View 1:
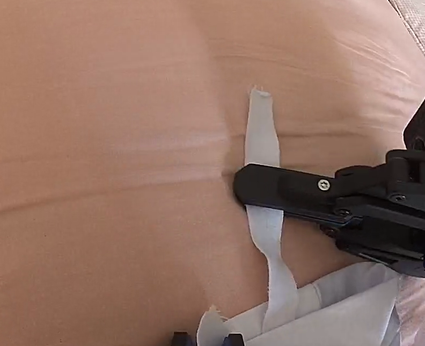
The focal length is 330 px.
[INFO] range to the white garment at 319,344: 0.12 metres
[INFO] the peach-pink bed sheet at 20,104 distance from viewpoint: 0.11 metres
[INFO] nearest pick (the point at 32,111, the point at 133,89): the point at 32,111
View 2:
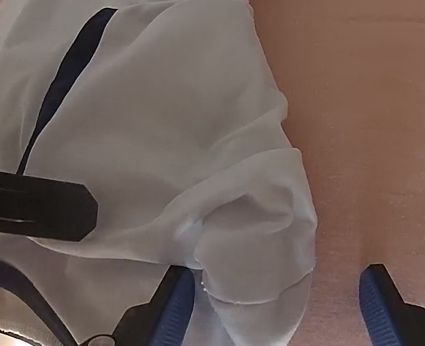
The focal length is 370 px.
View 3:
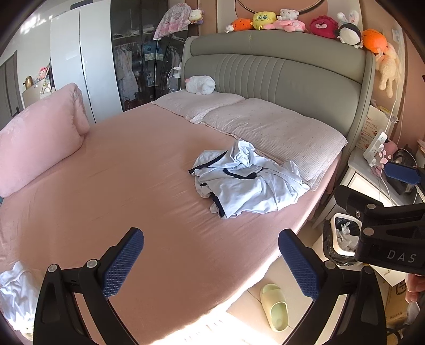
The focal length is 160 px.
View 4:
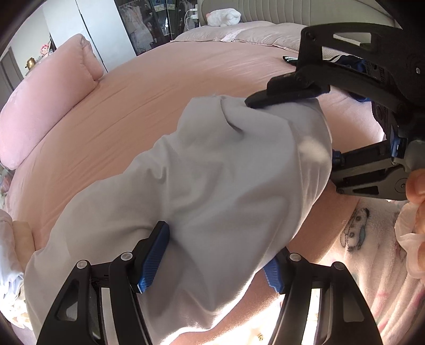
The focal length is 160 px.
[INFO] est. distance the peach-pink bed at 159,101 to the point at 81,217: 0.24 metres
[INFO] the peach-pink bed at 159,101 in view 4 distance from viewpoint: 0.27 metres
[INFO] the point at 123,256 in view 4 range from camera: 0.07 metres
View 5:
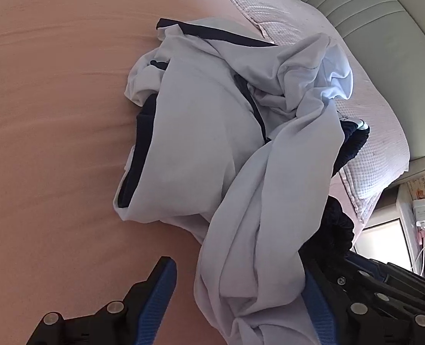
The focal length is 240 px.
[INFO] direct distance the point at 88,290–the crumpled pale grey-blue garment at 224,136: 0.12 metres
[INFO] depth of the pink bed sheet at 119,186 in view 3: 0.48 metres
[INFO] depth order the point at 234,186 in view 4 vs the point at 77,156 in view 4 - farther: the point at 77,156 in view 4
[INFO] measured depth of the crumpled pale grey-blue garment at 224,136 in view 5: 0.13 metres
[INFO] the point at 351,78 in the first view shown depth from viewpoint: 0.24 metres
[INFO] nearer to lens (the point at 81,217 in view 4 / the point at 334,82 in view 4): the point at 334,82 in view 4
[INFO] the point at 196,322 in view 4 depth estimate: 0.08 metres
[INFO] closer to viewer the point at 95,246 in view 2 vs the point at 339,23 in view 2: the point at 95,246 in view 2
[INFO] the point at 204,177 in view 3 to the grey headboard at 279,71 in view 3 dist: 0.78 metres
